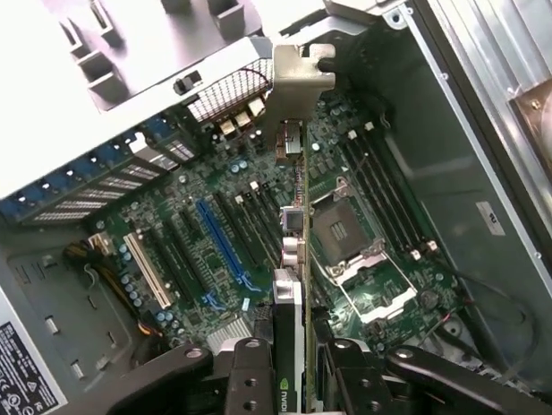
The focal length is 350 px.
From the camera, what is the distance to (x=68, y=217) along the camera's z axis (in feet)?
1.074

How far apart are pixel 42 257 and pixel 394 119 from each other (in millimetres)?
342

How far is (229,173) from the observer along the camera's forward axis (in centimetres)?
37.9

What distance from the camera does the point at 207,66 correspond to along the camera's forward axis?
0.231 m

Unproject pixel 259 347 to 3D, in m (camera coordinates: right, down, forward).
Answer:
(-0.005, 0.042, 0.106)

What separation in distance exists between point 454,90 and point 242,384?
0.236m

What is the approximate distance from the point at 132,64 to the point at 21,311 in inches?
11.00

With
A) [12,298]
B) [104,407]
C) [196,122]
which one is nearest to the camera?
[104,407]

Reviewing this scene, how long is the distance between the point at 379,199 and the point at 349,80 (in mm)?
134

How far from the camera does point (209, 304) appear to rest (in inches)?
14.75

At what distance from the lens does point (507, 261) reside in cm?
27.9

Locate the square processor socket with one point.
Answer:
(353, 244)

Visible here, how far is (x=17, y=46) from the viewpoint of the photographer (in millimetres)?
386

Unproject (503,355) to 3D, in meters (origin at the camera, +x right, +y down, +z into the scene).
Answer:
(0.247, 0.160, 0.378)

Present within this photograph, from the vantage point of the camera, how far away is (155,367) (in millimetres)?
90

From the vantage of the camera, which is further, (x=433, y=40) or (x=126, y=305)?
(x=126, y=305)

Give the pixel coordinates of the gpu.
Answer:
(295, 253)

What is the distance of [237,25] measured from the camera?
38.7cm

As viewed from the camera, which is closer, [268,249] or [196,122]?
[196,122]
